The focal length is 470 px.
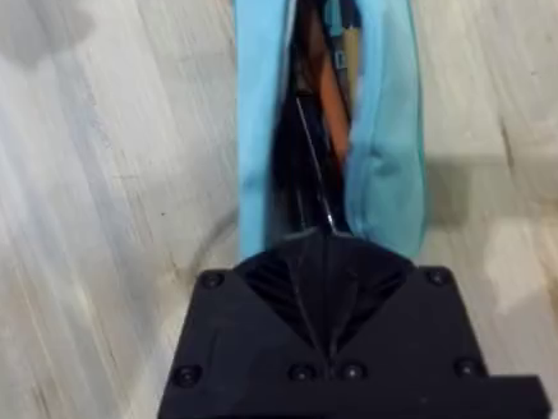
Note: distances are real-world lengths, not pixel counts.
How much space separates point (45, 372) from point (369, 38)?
0.302 m

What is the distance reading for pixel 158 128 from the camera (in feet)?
0.958

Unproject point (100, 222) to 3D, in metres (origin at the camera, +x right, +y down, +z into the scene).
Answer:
(-0.113, 0.009, 0.309)

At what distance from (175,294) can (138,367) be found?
0.190 ft

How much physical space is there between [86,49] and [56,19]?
2.6 centimetres

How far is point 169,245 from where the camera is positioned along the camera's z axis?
300mm

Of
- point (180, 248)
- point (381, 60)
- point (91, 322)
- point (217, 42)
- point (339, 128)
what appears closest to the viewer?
point (381, 60)

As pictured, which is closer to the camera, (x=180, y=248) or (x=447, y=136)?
(x=447, y=136)

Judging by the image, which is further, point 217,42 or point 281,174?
point 217,42

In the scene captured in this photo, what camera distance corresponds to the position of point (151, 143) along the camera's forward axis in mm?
294

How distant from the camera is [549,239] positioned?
246 millimetres

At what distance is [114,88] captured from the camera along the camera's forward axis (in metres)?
0.295

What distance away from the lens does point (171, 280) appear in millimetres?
303

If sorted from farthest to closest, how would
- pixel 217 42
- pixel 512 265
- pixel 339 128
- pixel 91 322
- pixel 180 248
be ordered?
pixel 91 322
pixel 180 248
pixel 217 42
pixel 512 265
pixel 339 128

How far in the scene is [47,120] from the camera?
0.308 meters

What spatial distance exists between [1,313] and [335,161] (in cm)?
25.7

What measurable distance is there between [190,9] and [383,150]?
150 mm

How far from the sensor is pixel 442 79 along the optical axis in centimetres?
25.0

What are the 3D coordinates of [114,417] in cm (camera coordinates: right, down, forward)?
(-11.0, 14.0, 32.6)

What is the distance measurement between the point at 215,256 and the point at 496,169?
17.3 centimetres

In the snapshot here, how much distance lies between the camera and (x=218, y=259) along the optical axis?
0.294m

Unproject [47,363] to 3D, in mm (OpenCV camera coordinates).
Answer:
(-155, 104, 332)

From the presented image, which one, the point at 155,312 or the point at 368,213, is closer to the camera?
the point at 368,213
